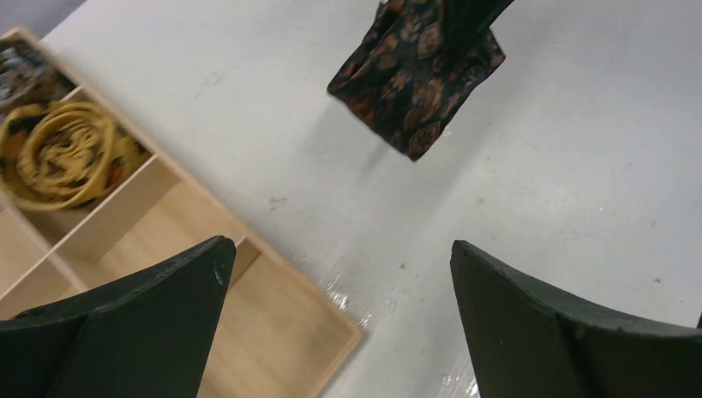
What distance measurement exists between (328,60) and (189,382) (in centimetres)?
35.2

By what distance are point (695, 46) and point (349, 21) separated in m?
0.366

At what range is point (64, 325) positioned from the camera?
6.4 centimetres

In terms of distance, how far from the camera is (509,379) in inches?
3.61

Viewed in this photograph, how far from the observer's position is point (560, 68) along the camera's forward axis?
383 mm

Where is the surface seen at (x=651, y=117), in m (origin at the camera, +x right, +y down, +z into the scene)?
(0.295, -0.079, 0.359)

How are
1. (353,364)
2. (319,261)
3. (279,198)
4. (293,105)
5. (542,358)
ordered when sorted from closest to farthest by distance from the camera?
(542,358)
(353,364)
(319,261)
(279,198)
(293,105)

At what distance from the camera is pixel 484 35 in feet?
0.638

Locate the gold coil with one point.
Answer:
[60, 158]

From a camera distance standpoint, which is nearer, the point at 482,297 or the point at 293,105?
the point at 482,297

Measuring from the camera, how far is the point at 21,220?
0.292m

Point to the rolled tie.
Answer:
(417,81)

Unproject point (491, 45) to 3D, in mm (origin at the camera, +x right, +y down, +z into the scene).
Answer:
(75, -82, 198)

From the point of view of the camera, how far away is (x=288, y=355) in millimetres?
294

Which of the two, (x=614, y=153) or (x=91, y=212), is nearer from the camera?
(x=91, y=212)

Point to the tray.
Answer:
(274, 338)

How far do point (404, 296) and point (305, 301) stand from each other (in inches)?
3.25

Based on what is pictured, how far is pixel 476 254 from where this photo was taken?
0.396ft

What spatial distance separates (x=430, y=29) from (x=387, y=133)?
5.5 centimetres

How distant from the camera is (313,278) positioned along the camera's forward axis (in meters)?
0.318
